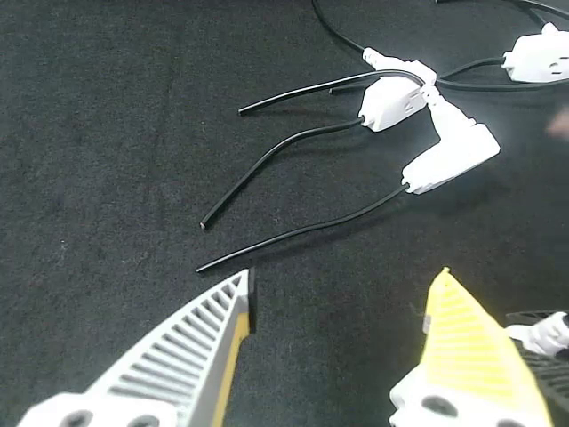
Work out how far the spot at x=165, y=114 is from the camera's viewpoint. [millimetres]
approximately 274 mm
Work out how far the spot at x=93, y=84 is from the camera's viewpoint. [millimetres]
approximately 287 mm
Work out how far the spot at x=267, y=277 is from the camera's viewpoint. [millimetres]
approximately 218 mm
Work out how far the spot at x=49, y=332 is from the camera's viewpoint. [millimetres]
approximately 202 mm
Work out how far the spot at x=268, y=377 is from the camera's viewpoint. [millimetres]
approximately 193 mm
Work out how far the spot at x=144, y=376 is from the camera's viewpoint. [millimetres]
approximately 83 mm
